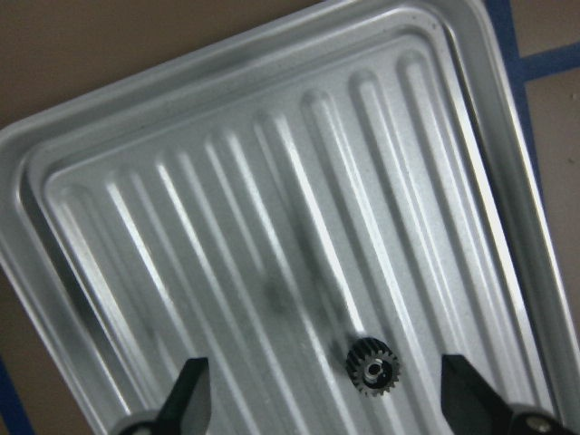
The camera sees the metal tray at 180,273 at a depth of 177 mm.
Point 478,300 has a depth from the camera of 193 mm.
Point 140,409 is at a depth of 186 mm.
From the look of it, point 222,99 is 166 mm from the camera.
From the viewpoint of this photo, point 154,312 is 179 mm away.
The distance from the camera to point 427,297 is 190 mm.
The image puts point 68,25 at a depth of 159 mm.
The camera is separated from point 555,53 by 177 mm.
